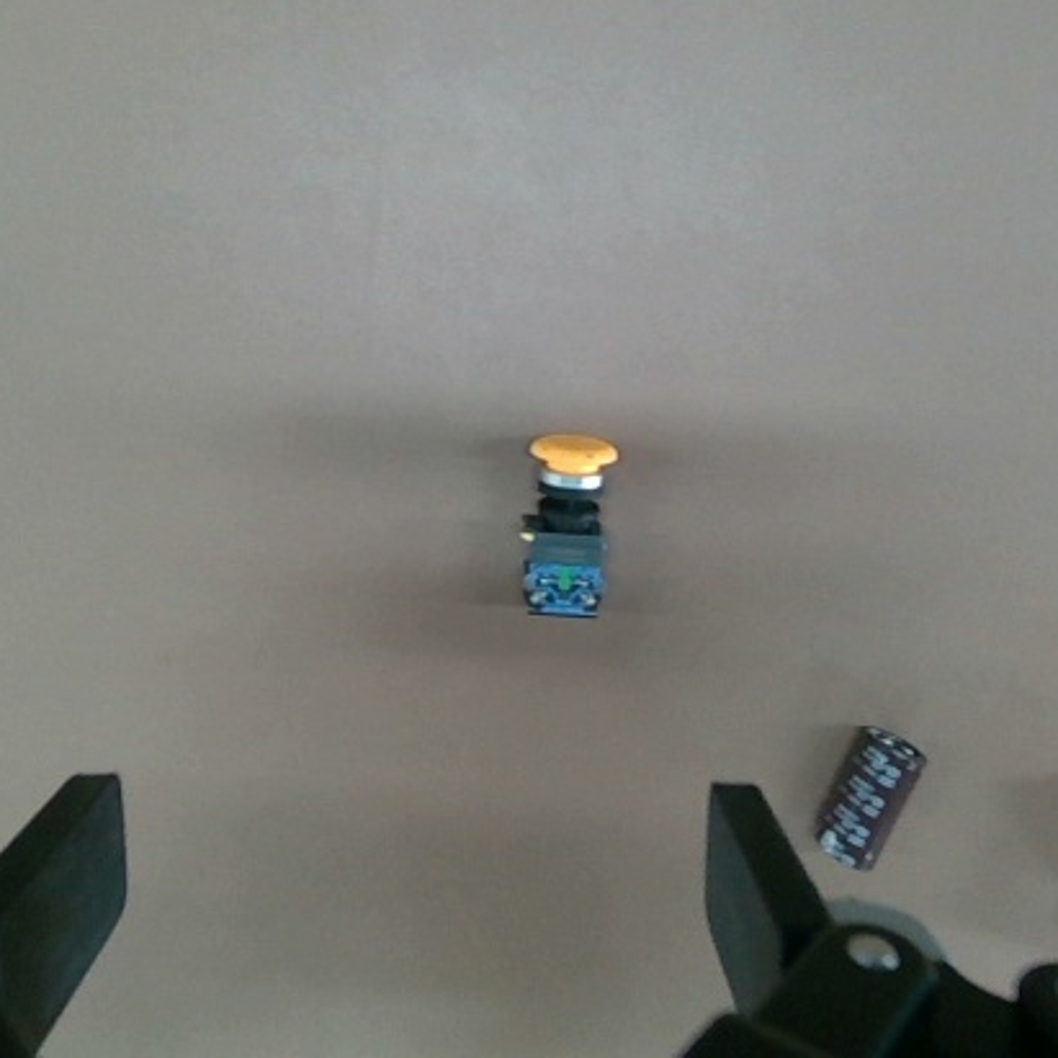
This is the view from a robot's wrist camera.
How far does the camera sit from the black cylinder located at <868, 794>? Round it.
47 centimeters
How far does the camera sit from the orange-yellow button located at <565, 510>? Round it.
45 centimeters
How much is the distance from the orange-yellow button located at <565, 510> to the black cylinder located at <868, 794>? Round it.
20 centimeters
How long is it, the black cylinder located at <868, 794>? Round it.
7 centimeters
